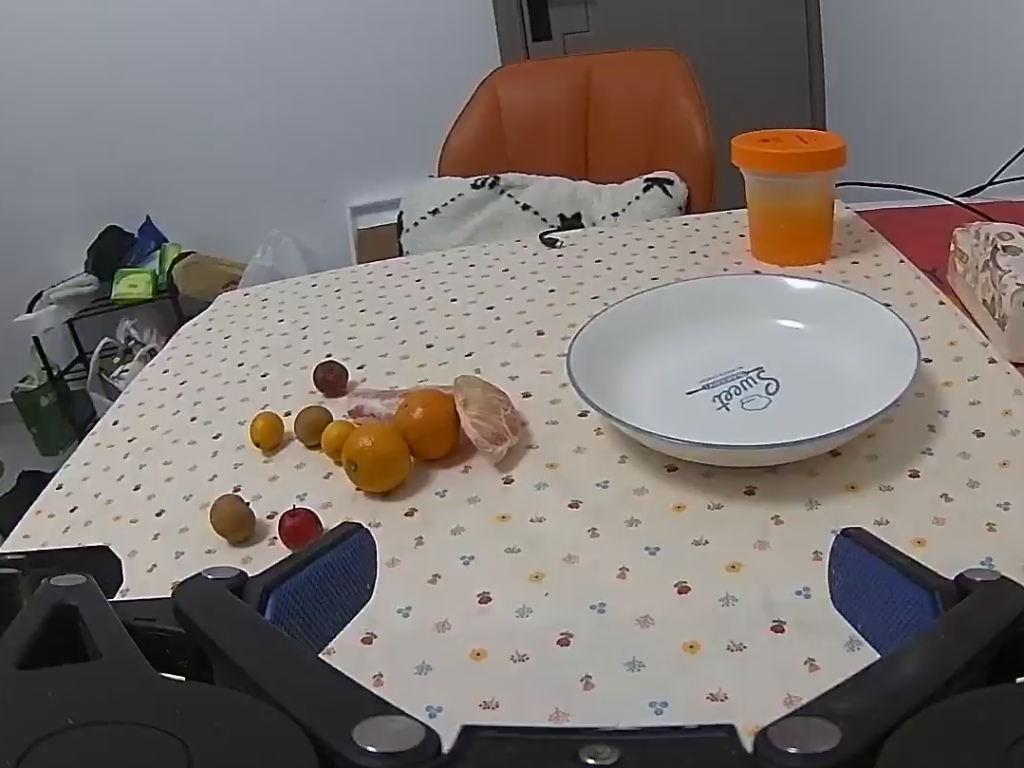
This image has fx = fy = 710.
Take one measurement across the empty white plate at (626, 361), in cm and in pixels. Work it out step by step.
True span ≈ 19.6 cm
Opposite edges: (566, 370), (921, 370)
Span in pixels = 921 − 566 = 355 px
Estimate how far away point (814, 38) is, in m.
1.77
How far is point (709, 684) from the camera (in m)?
0.25
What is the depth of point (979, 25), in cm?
104.3
